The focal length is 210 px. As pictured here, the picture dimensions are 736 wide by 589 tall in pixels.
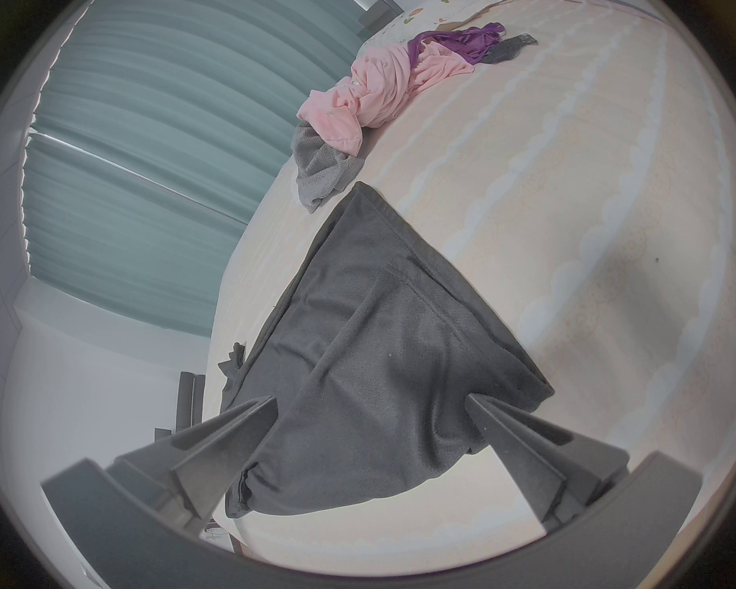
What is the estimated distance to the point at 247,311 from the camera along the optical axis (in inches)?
18.13

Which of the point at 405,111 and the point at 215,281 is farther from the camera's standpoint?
the point at 215,281

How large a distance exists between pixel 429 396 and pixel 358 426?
67 mm

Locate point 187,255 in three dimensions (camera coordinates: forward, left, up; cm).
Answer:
(138.6, 153.7, 33.6)

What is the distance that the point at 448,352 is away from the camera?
0.386 ft

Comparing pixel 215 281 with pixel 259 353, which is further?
pixel 215 281

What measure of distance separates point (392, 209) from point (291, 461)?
0.295m

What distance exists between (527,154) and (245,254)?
3.027ft

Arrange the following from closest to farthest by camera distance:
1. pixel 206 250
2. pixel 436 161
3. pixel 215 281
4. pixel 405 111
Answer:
pixel 436 161, pixel 405 111, pixel 206 250, pixel 215 281

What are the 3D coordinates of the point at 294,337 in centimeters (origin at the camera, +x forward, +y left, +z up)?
(25.3, 9.5, -5.5)

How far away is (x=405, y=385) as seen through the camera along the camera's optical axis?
0.130 meters

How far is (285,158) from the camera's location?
3.866 feet

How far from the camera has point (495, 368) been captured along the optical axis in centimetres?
9.6

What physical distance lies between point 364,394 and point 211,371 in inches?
34.46

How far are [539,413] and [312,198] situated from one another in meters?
0.363

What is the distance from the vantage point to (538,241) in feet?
0.330

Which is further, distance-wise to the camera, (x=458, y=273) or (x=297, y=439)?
(x=297, y=439)

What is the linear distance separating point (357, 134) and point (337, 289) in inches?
9.01

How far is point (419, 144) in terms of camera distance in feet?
0.673

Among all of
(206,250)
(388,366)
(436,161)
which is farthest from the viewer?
(206,250)

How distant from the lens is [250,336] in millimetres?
395

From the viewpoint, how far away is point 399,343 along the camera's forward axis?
14.5cm

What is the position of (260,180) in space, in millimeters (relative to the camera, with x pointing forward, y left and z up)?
(1221, 747, 793)
